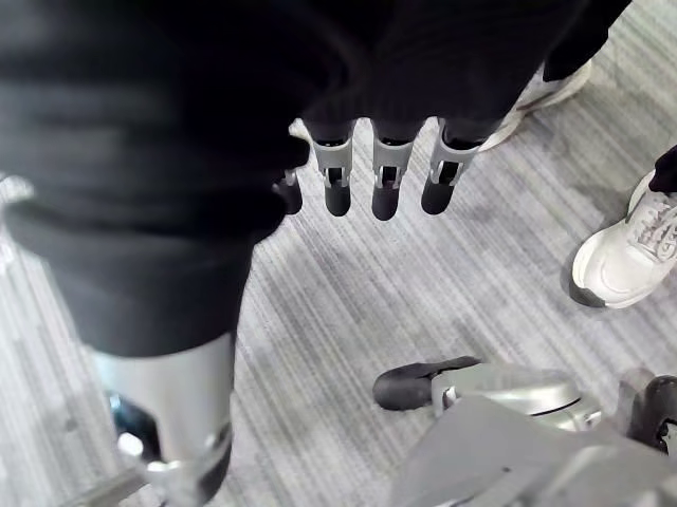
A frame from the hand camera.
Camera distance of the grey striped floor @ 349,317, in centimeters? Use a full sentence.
The grey striped floor @ 349,317 appears at a camera distance of 58.0 cm.

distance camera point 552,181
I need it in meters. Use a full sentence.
The depth of point 552,181 is 0.555 m.

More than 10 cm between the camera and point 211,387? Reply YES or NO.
NO

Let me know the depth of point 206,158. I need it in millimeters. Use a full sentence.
The distance between the lens and point 206,158 is 51 mm.

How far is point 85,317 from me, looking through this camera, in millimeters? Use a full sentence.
Point 85,317 lies at roughly 61 mm from the camera.

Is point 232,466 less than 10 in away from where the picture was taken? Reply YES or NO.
NO

